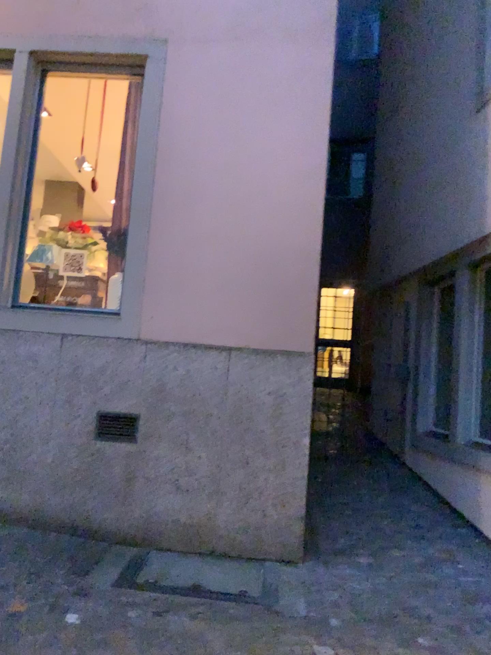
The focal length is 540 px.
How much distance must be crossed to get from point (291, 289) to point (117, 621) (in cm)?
234

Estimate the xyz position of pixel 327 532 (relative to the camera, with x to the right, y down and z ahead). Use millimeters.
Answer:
(628, 1606, 4102)

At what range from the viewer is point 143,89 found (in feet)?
13.7

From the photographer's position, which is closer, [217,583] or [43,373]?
[217,583]

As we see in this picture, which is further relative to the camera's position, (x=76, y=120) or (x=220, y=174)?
(x=76, y=120)

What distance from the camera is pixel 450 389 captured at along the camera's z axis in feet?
15.6

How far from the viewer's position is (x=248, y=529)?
3.67 metres

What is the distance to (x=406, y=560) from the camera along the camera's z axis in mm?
3668

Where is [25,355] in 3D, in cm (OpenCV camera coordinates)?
(-159, 26, 393)

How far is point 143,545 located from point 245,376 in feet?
4.38

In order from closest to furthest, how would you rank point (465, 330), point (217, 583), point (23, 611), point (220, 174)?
point (23, 611) < point (217, 583) < point (220, 174) < point (465, 330)

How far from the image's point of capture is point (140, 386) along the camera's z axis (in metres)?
3.86

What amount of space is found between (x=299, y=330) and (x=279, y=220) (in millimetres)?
827

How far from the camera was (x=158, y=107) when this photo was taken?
4129mm

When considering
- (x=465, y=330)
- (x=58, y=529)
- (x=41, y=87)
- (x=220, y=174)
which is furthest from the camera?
(x=465, y=330)

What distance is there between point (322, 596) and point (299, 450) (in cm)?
94

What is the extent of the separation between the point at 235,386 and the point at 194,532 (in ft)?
3.36

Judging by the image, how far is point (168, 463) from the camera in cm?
377

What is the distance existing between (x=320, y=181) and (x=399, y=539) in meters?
2.71

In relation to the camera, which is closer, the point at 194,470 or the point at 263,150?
the point at 194,470

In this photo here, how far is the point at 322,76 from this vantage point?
13.6ft

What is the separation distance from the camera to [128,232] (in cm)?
406

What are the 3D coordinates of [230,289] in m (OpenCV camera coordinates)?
(-0.10, -0.23, 3.94)
